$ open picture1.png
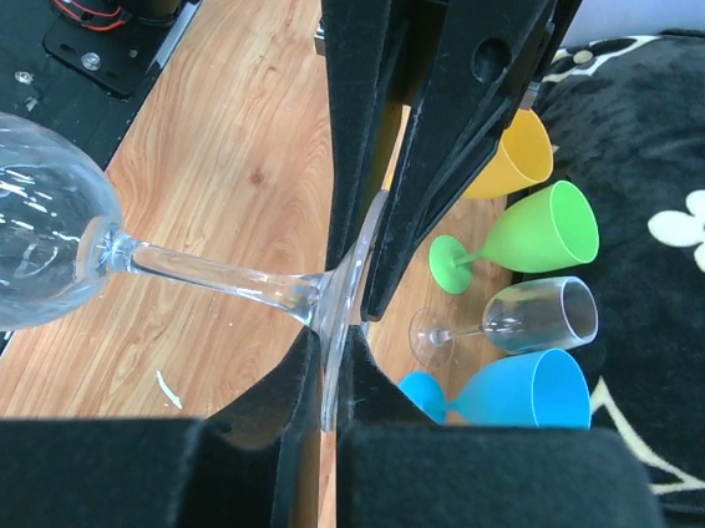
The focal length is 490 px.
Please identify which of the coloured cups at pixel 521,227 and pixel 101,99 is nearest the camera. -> pixel 101,99
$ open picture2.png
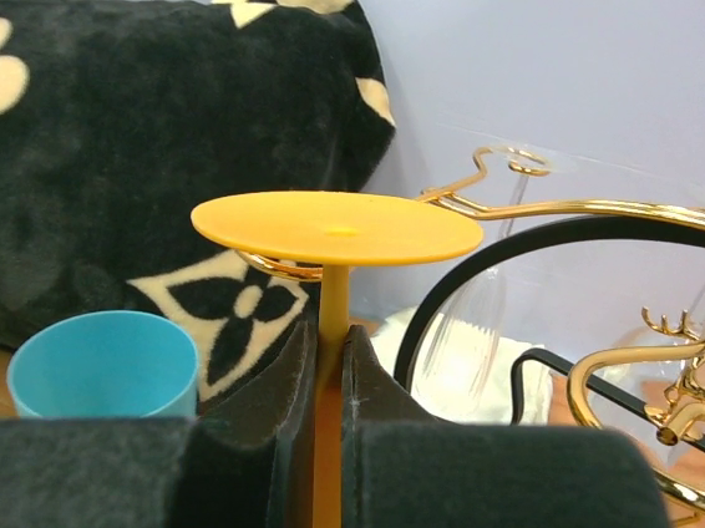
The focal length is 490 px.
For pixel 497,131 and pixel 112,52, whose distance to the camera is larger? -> pixel 497,131
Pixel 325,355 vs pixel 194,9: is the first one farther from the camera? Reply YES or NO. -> NO
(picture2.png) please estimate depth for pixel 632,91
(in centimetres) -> ~45.4 cm
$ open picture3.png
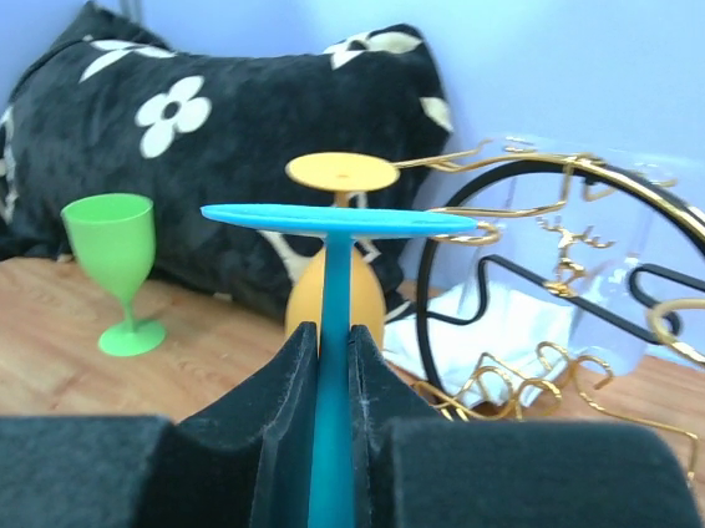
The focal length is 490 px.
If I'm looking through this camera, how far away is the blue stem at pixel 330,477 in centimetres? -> ~12.0 cm
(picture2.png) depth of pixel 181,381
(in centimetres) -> ~26.1 cm
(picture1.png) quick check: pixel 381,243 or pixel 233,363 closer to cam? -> pixel 381,243
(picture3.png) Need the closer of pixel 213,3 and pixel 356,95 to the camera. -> pixel 356,95
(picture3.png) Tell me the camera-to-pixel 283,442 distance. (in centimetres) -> ~7.4 cm
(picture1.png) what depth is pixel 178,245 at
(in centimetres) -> ~40.2 cm
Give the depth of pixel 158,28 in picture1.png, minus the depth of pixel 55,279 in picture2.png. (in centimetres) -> 10.4 cm
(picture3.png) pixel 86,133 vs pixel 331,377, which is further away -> pixel 86,133
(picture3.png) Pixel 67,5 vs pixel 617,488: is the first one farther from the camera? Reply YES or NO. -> YES
